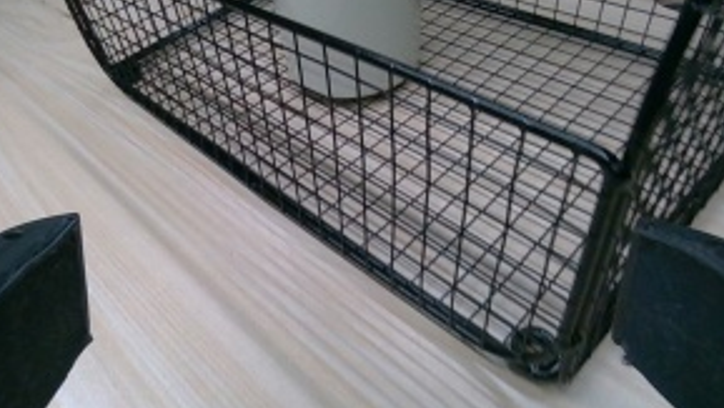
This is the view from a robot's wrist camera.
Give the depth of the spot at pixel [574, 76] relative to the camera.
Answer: 30.9 centimeters
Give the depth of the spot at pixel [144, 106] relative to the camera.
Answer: 32.5 centimeters
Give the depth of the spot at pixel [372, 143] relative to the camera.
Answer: 28.1 centimeters
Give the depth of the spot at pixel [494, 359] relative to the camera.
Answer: 20.1 centimeters
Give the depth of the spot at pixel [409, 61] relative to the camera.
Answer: 30.3 centimeters
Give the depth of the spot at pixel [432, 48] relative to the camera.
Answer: 34.1 centimeters
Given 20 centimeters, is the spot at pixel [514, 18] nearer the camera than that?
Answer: No
